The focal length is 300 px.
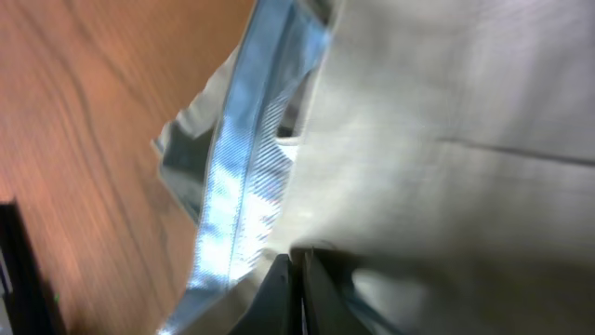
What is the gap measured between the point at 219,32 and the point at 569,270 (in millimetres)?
230

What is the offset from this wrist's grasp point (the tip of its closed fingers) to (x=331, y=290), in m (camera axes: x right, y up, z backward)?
(0.009, 0.005, 0.024)

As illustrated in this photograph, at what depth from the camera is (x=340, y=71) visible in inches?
5.88

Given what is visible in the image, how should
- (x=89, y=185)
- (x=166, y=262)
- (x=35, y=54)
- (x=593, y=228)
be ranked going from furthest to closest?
(x=35, y=54) > (x=89, y=185) > (x=166, y=262) > (x=593, y=228)

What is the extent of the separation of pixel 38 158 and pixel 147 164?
0.164 meters

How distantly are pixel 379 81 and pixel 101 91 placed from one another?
0.814ft

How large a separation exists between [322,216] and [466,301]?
2.84 inches

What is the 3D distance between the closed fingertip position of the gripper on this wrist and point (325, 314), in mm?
35

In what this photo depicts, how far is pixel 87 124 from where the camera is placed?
0.273 metres

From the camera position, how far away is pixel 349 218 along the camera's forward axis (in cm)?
14.8

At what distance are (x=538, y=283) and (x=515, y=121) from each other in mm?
66

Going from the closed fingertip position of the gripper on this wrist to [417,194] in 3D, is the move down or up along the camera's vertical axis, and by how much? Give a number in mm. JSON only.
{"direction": "up", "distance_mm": 22}

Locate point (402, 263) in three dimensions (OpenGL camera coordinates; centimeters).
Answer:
(4.9, -4.5, -13.9)

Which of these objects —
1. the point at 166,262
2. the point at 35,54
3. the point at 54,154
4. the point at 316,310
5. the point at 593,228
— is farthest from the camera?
the point at 35,54

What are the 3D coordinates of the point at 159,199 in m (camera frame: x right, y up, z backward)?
(-0.100, -0.025, -0.223)

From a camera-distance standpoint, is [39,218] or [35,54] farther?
[35,54]

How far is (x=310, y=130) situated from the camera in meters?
0.152

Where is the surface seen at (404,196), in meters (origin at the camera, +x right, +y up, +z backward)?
(0.051, -0.014, -0.140)

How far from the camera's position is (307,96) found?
5.96 inches

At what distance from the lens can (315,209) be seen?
15.3 centimetres

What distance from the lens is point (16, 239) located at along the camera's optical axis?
29.8 cm

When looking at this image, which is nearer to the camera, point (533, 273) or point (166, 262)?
point (533, 273)

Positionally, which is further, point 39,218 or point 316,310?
point 39,218

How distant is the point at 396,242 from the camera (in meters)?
0.140

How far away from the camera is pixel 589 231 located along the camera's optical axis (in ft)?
0.371

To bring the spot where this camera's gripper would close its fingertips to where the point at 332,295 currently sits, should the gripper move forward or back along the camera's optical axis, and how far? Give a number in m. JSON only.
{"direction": "back", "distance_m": 0.026}

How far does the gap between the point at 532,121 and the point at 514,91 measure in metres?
0.014
